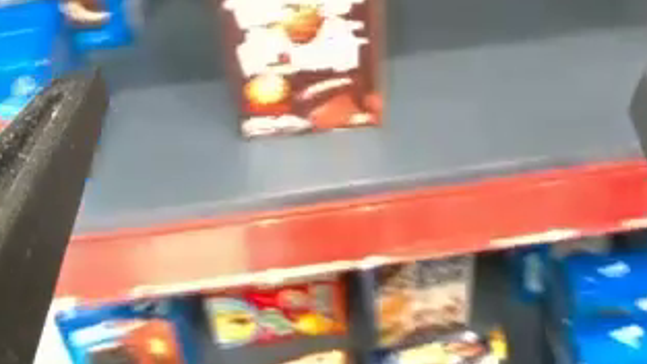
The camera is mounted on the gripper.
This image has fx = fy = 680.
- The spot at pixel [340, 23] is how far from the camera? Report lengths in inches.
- 14.8 in
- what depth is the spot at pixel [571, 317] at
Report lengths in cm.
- 67.9 cm
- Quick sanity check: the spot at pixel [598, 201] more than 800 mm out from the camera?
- nope
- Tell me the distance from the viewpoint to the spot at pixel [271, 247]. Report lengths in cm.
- 39.5 cm
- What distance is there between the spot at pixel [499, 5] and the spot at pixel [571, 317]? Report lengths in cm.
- 33.1 cm
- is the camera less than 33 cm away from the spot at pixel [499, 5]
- nope
